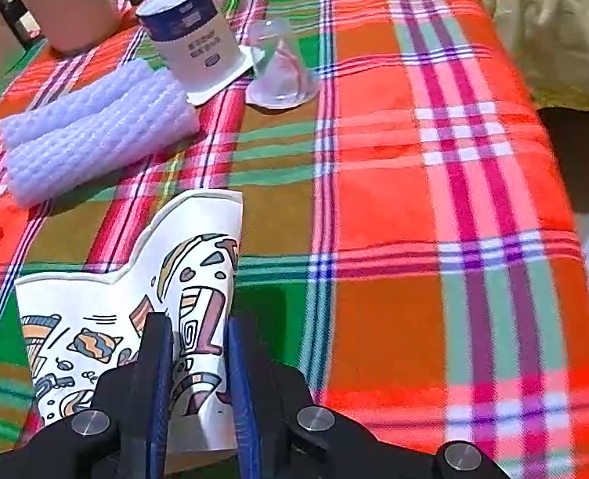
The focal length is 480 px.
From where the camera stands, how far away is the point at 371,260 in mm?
187

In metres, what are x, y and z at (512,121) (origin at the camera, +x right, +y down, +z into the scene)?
(0.111, -0.055, 0.217)

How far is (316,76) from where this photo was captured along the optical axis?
0.894 feet

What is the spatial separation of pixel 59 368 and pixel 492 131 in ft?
0.68

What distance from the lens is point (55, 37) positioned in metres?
0.38

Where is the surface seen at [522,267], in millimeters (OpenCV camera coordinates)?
(87, 11, 168)

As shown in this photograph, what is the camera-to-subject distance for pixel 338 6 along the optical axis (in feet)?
1.07

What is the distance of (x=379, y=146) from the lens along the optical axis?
224 millimetres

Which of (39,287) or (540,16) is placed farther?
(540,16)

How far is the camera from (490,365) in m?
0.15

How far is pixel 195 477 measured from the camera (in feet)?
0.47

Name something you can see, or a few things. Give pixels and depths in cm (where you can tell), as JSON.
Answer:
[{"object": "small blue-and-white tub", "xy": [193, 38], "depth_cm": 26.2}, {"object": "purple foam netting", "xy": [95, 128], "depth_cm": 23.6}, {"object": "clear plastic cup", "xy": [280, 66]}, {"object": "flattened patterned paper cup", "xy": [142, 301]}, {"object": "plaid tablecloth", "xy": [401, 175], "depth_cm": 21.0}]

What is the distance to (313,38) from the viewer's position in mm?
303

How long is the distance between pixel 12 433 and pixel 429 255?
18.2cm

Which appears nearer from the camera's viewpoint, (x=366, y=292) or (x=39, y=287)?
(x=39, y=287)

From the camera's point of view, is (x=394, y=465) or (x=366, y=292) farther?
(x=366, y=292)

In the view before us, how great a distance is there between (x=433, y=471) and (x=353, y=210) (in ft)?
0.46

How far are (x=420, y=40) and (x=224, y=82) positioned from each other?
0.13m
